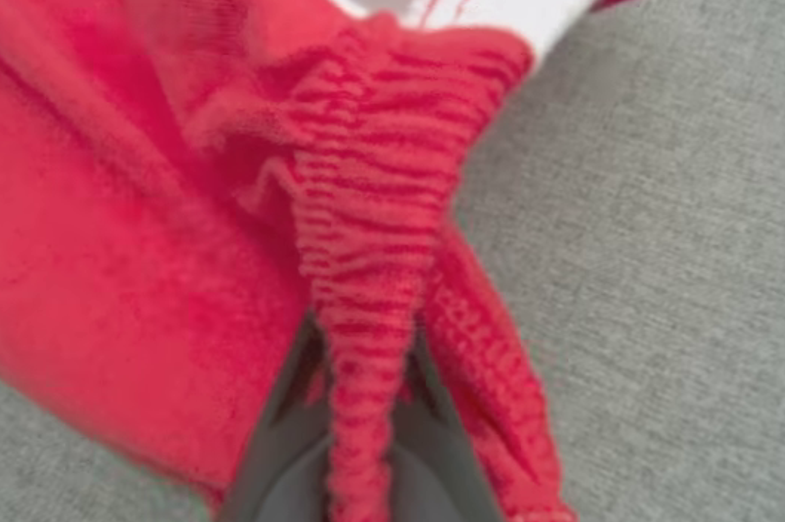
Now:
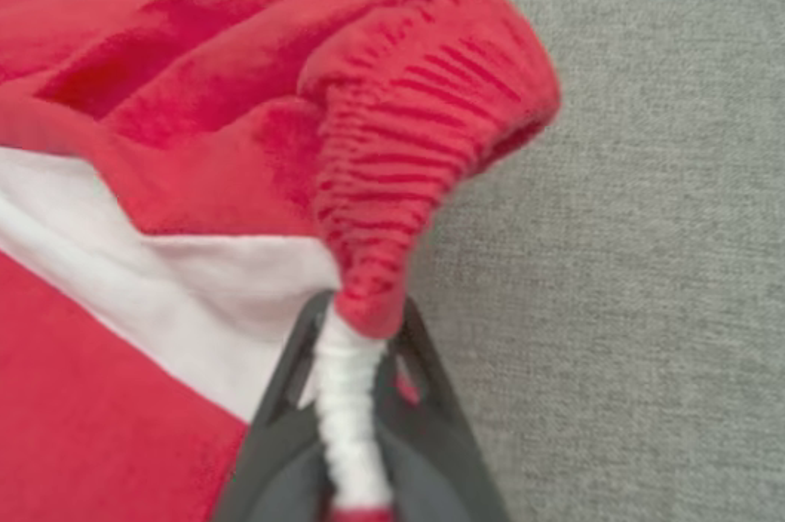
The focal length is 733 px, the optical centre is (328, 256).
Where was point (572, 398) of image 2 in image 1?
[714, 369]
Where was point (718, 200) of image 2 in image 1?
out of view
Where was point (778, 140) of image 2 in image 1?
out of view
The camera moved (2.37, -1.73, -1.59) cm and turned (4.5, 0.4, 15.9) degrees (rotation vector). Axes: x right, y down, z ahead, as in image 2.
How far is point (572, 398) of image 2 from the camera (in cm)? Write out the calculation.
In image 1: (714, 369)
Lens distortion: small
Without the rotation = (714, 369) rotated by (-4.5, -0.4, -15.9) degrees = (735, 317)
Disparity in x = 735 - 572 = 163 px
Pixels from centre = 735 - 328 = 407 px
Depth = (focal length * move right - pixels from centre * move ahead) / disparity = (733 * 2.37 - 407 * (-1.59)) / 163 = (1737.21 - (-647.13)) / 163 = 2384.34 / 163 = 14.6 cm
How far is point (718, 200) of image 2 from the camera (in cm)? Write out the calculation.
In image 1: out of view, so can't triangulate
Depth by eye ≈ 16.1 cm
